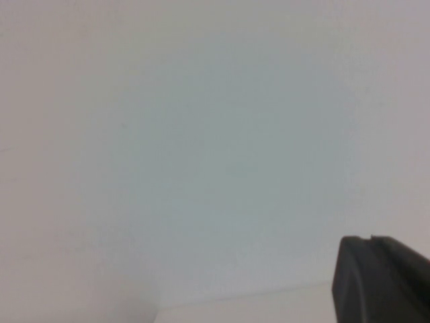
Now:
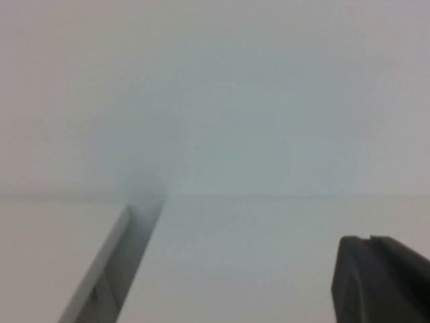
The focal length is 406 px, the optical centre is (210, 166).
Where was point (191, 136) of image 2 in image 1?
[180, 237]
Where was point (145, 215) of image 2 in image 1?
out of view
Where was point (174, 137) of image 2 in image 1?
[162, 240]
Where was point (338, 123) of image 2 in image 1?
[320, 204]
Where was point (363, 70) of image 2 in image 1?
[330, 150]
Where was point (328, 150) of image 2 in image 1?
[317, 232]
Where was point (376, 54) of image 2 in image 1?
[338, 134]
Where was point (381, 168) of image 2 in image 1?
hidden
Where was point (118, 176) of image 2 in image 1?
[109, 292]
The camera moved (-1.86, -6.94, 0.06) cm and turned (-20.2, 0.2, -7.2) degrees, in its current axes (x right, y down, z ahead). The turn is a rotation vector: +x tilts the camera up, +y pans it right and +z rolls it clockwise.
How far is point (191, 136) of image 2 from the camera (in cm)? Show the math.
In image 1: (180, 237)
Lens distortion: small
Corrected for the turn = (180, 237) rotated by (20.2, -0.2, 7.2) degrees = (179, 88)
Parallax in y = 88 - 136 = -48 px
Pixels from centre = 88 - 166 = -78 px
Depth = (focal length · move down - pixels from centre · move ahead) / parallax = (406 · (-6.94) - (-78) · 0.06) / (-48) = (-2817.64 - (-4.68)) / (-48) = -2812.96 / (-48) = 58.6 cm
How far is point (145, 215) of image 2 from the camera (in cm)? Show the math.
In image 1: out of view, so can't triangulate
Depth ≈ 65.6 cm
